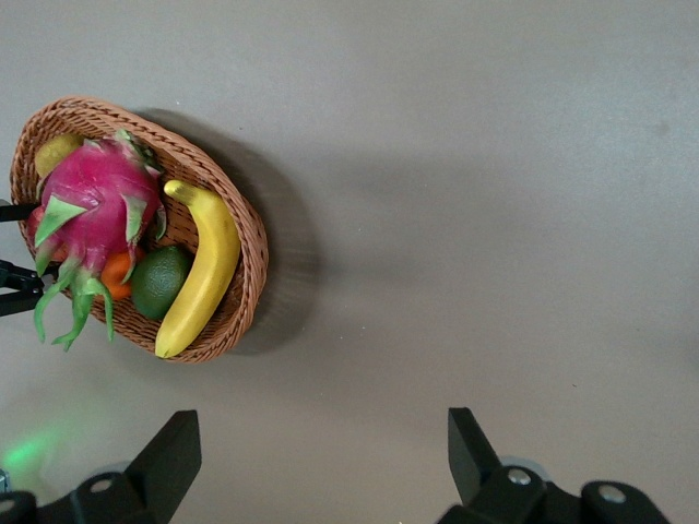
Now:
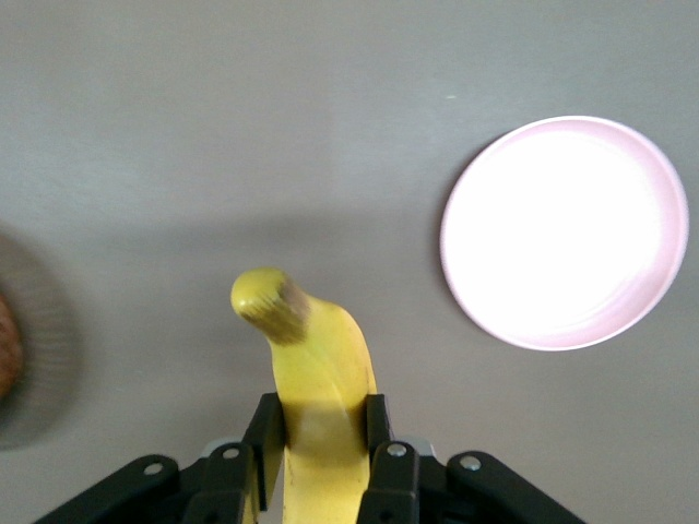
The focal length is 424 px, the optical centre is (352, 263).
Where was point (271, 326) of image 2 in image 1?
moved
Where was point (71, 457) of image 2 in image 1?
[282, 378]
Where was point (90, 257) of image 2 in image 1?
[353, 211]
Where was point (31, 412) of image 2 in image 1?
[261, 330]
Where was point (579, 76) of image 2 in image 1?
out of view
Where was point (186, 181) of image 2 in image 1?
[472, 161]
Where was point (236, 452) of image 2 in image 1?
on the gripper
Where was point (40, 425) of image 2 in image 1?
[265, 343]
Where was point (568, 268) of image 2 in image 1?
out of view
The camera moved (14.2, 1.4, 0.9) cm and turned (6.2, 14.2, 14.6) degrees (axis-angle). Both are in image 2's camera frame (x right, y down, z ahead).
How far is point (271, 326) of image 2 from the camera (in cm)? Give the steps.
Same point in image 1: it moved, so can't triangulate
Depth ≈ 12.9 cm
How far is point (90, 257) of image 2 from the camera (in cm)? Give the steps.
Same point in image 1: (353, 211)
Lens distortion: small
Corrected for the turn = (353, 211) rotated by (-6.2, -14.2, -14.6) degrees = (239, 271)
Disparity in x = 239 - 90 = 149 px
Pixels from centre = 239 - 352 = -113 px
Depth = (focal length × move right - pixels from centre × move ahead) / disparity = (424 × 14.2 - (-113) × 0.9) / 149 = (6020.8 - (-101.7)) / 149 = 6122.5 / 149 = 41.1 cm
